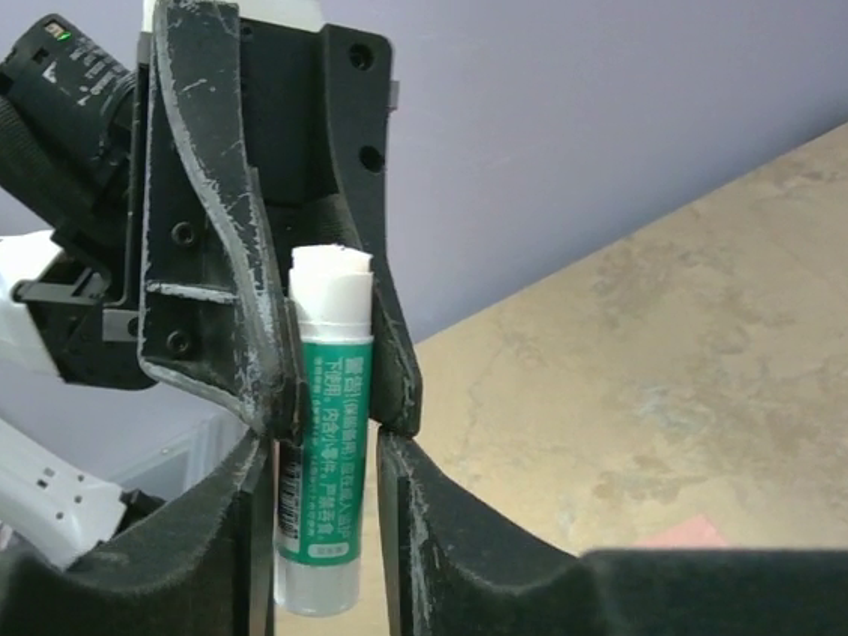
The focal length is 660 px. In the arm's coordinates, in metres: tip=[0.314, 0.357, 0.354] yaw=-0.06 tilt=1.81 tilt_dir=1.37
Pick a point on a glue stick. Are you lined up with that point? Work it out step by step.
Glue stick: at (324, 466)
Going straight down, the gripper lands at: (325, 482)
Error right in the image ≈ 0.007 m
Error up in the image ≈ -0.011 m, after correcting for the viewing angle (in raw pixels, the point is above the landing spot)
Image right, in the arm's axes = (cos(yaw), sin(yaw)) = (cos(-0.06), sin(-0.06)) = (0.998, -0.060)
Image up, in the arm's axes = (-sin(yaw), cos(yaw)) = (0.060, 0.998)
Move = error right × image right + error up × image up = 0.007 × (0.998, -0.060) + (-0.011) × (0.060, 0.998) = (0.006, -0.011) m
Goal = tip + move = (0.314, 0.357) + (0.006, -0.011) = (0.320, 0.346) m
Distance to move = √(0.006² + (-0.011)²) = 0.013 m
Lined up (within 0.02 m)? 0.013 < 0.02, so yes
